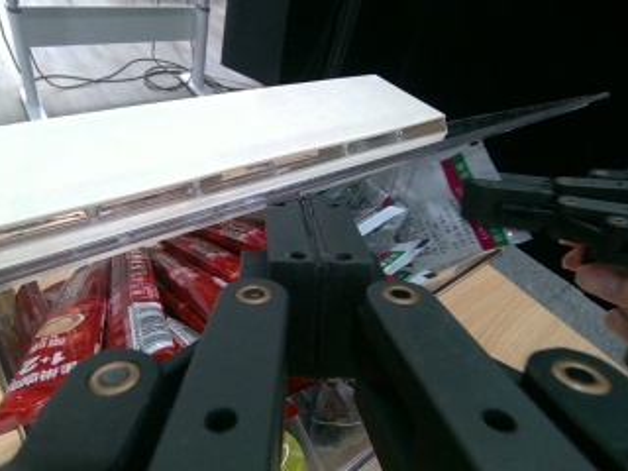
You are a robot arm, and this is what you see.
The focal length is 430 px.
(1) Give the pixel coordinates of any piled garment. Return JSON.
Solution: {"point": null}
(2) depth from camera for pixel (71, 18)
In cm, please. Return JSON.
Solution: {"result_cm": 153.3}
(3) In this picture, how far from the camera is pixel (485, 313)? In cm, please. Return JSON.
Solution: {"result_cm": 53.6}
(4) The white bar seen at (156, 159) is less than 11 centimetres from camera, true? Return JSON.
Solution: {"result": false}
